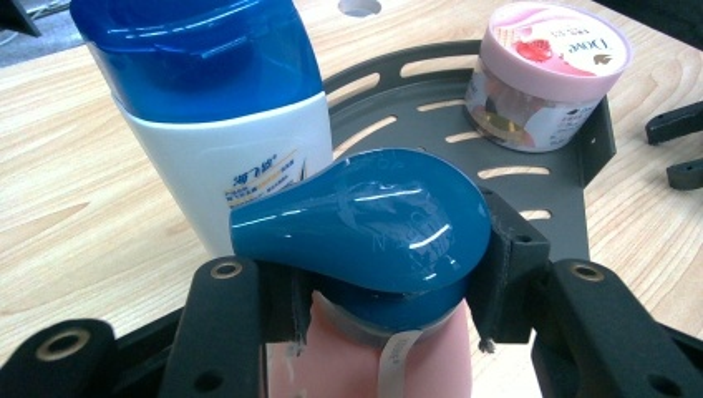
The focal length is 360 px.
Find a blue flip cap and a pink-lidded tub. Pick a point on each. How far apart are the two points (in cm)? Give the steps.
Blue flip cap: at (203, 60), depth ≈ 7.4 cm
Pink-lidded tub: at (554, 55), depth ≈ 23.4 cm
Offset across the image ≈ 17.6 cm
Depth offset = 23.4 − 7.4 = 16.0 cm
Straight-line distance = √(offset across the image² + depth offset²) = √(17.6² + 16.0²) = 23.8 cm
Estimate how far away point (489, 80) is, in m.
0.257
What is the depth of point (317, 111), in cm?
11.1
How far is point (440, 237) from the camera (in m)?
0.070
